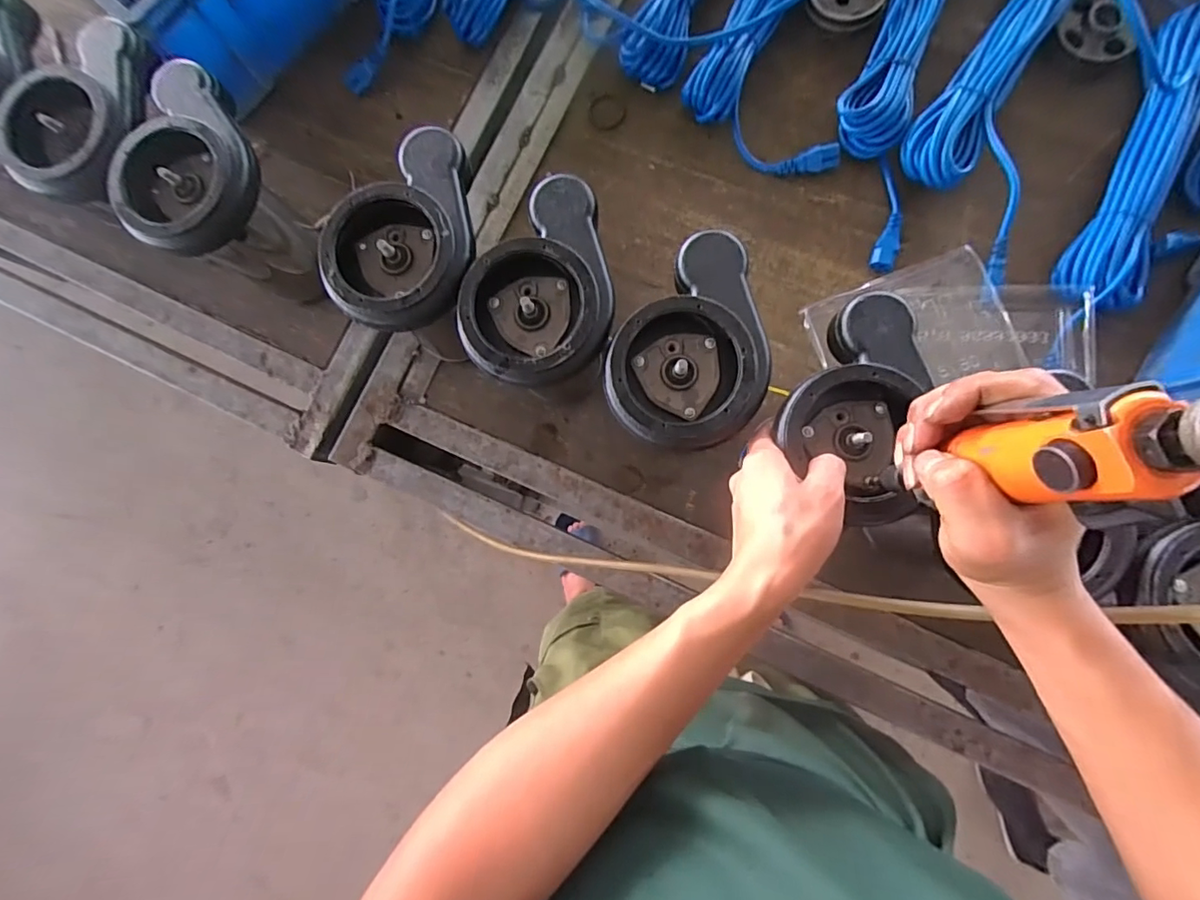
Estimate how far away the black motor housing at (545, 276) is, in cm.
43.1
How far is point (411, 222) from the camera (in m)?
0.418
